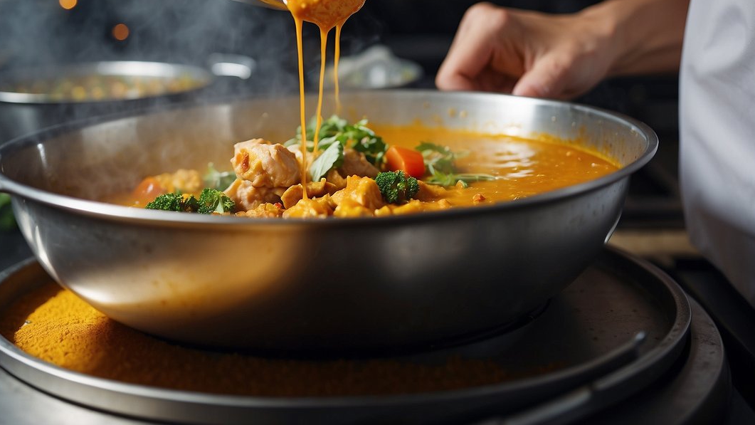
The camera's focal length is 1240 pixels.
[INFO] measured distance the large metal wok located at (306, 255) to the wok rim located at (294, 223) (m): 0.023
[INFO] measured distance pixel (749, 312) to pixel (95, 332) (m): 0.436
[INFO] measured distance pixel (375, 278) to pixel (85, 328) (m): 0.211
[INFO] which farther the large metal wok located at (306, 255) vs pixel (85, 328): pixel (85, 328)
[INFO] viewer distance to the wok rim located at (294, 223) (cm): 63.5
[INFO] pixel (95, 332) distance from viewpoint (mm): 759
